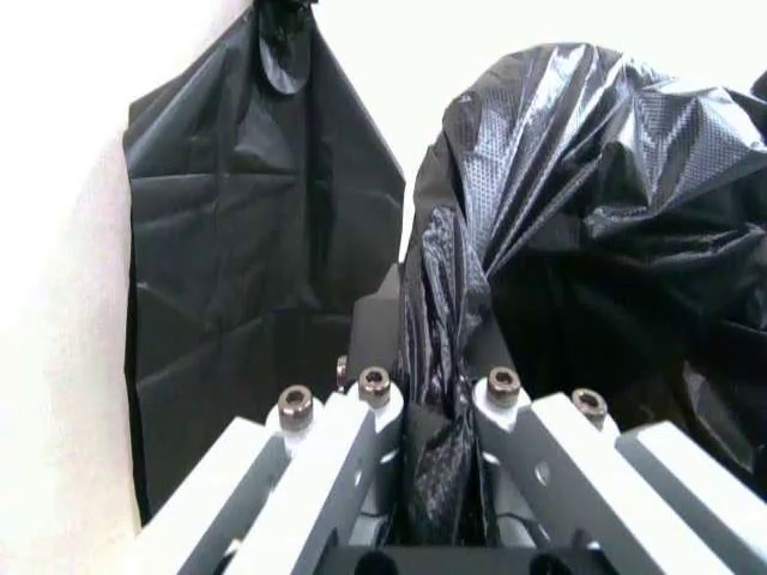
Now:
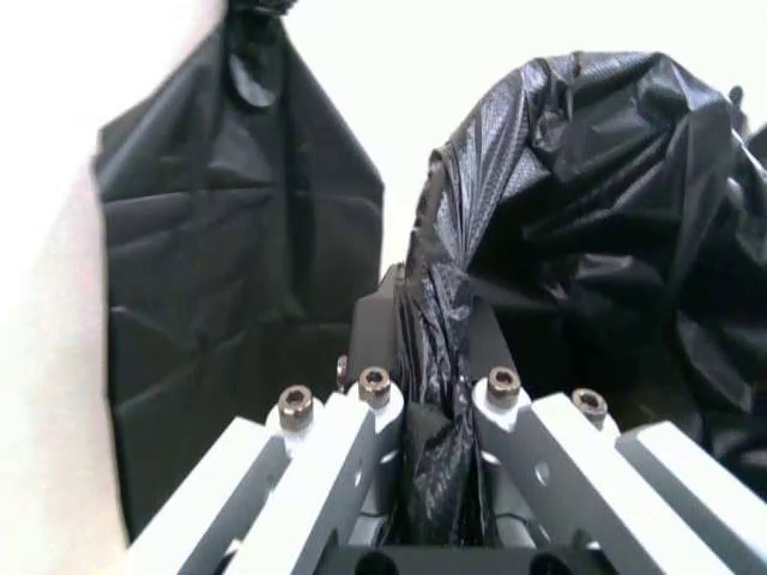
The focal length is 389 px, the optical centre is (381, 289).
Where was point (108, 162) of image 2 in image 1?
[137, 138]
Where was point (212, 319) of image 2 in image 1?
[230, 302]
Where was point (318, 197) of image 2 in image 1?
[339, 187]
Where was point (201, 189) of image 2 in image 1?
[226, 172]
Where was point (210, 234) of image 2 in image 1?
[232, 217]
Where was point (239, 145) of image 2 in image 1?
[264, 130]
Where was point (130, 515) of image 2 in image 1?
[145, 491]
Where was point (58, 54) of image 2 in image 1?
[92, 28]
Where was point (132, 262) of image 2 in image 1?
[156, 240]
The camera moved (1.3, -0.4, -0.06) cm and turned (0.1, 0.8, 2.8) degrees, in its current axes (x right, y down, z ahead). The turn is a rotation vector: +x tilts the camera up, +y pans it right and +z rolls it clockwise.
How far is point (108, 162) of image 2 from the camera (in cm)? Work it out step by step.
Match in image 1: (137, 138)
Lens distortion: small, but non-square pixels can throw off triangulation
Estimated depth ≈ 27.5 cm
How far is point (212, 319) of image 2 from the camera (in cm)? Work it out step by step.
Match in image 1: (230, 302)
Lens distortion: small
With the camera's turn undone = (230, 302) rotated by (-0.1, -0.8, -2.8) degrees = (225, 310)
Parallax in x = 225 − 212 = 13 px
Pixels from centre = 225 − 381 = -156 px
Depth = (focal length × move right − pixels from centre × move ahead) ÷ parallax = (389 × 1.3 − (-156) × (-0.06)) ÷ 13 = (505.7 − 9.36) ÷ 13 = 496.34 ÷ 13 = 38.2 cm
